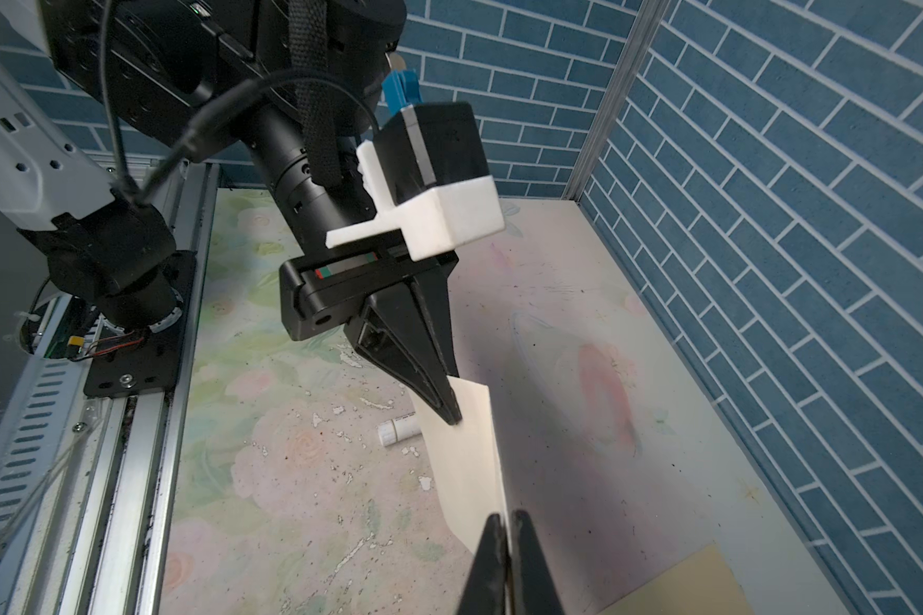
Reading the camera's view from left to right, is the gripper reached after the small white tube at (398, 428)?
Yes

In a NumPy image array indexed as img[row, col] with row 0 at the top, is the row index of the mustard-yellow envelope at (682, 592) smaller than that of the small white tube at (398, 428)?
No

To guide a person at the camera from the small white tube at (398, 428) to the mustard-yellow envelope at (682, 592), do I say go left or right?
Right

